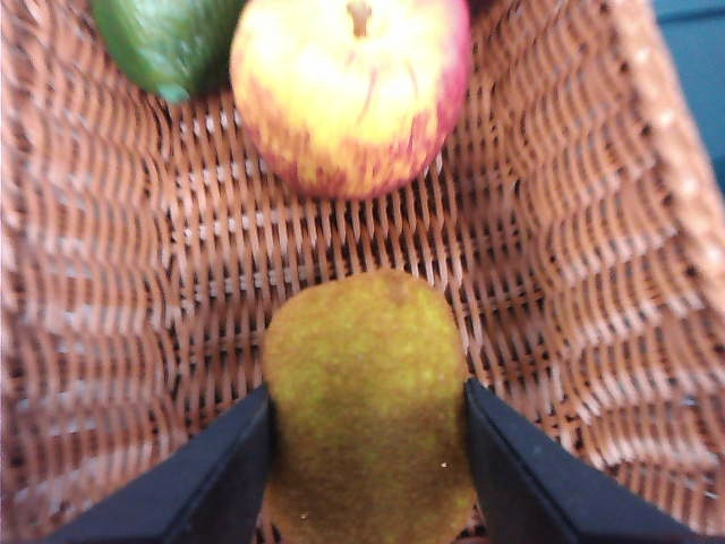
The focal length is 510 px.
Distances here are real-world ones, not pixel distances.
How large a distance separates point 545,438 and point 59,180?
0.147 meters

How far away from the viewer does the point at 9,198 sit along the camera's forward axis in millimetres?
137

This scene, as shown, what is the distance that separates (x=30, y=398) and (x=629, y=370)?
6.39 inches

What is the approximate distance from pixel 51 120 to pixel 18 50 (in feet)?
0.070

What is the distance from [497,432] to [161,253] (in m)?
0.134

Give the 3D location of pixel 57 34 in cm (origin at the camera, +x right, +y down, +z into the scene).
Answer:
(-9.9, -7.5, 16.3)

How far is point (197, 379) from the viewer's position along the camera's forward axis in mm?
173

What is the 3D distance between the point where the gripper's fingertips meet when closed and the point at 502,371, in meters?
0.069

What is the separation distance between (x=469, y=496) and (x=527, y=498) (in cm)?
3.5

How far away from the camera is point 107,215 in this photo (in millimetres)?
163

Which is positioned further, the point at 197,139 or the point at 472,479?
the point at 197,139

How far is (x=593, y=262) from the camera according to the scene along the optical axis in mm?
162

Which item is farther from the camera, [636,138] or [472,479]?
[636,138]

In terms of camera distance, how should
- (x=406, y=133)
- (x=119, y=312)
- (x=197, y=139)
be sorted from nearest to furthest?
(x=406, y=133) < (x=119, y=312) < (x=197, y=139)

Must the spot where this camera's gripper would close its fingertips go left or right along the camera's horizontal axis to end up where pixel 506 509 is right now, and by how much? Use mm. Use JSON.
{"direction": "right", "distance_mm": 23}

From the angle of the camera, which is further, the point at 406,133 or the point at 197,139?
the point at 197,139

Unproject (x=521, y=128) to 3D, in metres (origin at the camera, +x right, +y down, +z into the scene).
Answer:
(0.055, -0.053, 0.190)

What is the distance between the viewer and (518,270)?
18.6 centimetres

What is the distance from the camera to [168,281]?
0.179 meters

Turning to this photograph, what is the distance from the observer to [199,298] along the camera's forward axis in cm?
18.1

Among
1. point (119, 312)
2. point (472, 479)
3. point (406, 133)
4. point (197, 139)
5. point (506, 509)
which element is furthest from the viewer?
point (197, 139)

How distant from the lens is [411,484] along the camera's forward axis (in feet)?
0.359

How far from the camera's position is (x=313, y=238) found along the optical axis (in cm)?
18.6

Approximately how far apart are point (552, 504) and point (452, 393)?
4.2 centimetres

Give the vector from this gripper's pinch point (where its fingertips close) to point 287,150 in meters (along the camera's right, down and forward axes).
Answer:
(-0.025, -0.064, 0.022)

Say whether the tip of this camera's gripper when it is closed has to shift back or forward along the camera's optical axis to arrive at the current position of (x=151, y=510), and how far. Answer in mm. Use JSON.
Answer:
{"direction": "back", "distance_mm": 50}

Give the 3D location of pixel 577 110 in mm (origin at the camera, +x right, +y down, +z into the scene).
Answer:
(66, -52, 166)
